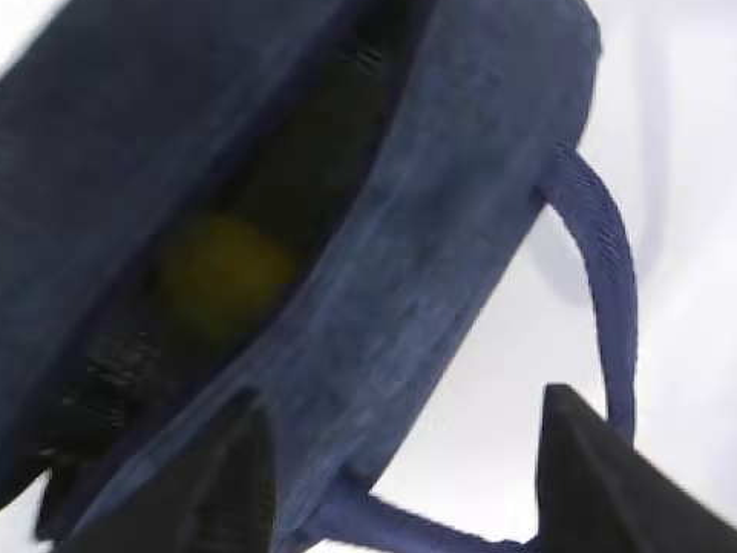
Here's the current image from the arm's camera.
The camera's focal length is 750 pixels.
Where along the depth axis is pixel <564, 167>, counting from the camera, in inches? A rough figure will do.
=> Approximately 7 in.
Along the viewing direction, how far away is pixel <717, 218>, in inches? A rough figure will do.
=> 14 in.
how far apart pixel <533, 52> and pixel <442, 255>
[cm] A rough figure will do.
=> Looks like 5 cm.
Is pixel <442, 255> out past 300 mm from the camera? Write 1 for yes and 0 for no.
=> 0
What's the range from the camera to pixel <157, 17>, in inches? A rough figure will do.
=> That's 7 in.
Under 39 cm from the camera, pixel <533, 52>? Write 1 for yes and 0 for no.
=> 1
